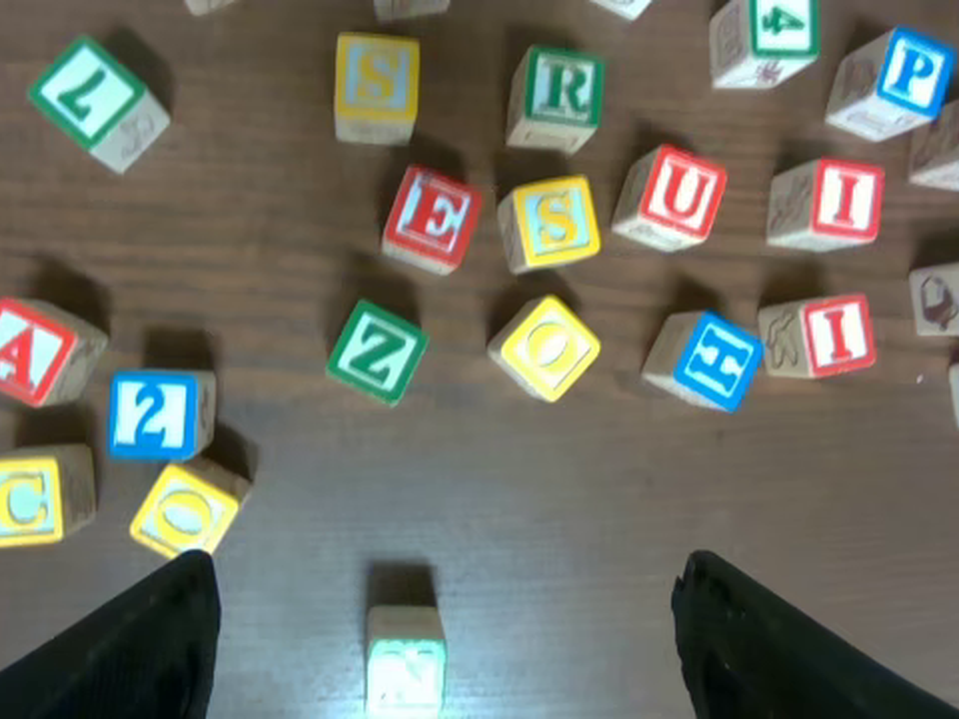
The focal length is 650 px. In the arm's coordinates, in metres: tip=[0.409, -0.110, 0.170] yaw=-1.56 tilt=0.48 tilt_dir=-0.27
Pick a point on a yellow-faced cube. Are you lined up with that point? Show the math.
Yellow-faced cube: at (186, 516)
Going straight down, the gripper lands at: (378, 443)
Offset right in the picture ≈ -0.070 m
Offset up in the picture ≈ -0.022 m
Picture right, in the arm's axes = (cos(yaw), sin(yaw)) = (cos(-1.56), sin(-1.56)) = (0.011, -1.000)
Picture up, in the arm's axes = (-sin(yaw), cos(yaw)) = (1.000, 0.011)
Move = offset right × picture right + offset up × picture up = -0.070 × (0.011, -1.000) + (-0.022) × (1.000, 0.011) = (-0.023, 0.070) m
Target = tip + move = (0.409, -0.110) + (-0.023, 0.070) = (0.386, -0.040) m
Distance to move = √((-0.023)² + 0.070²) = 0.074 m
Lined up (within 0.02 m)? 0.074 ≥ 0.02, so no
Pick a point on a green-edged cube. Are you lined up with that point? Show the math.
Green-edged cube: at (382, 342)
Going straight down, the gripper lands at: (378, 443)
Offset right in the picture ≈ -0.001 m
Offset up in the picture ≈ 0.041 m
Picture right, in the arm's axes = (cos(yaw), sin(yaw)) = (cos(-1.56), sin(-1.56)) = (0.011, -1.000)
Picture up, in the arm's axes = (-sin(yaw), cos(yaw)) = (1.000, 0.011)
Move = offset right × picture right + offset up × picture up = -0.001 × (0.011, -1.000) + 0.041 × (1.000, 0.011) = (0.041, 0.001) m
Target = tip + move = (0.409, -0.110) + (0.041, 0.001) = (0.450, -0.109) m
Distance to move = √(0.041² + 0.001²) = 0.041 m
Lined up (within 0.02 m)? 0.041 ≥ 0.02, so no
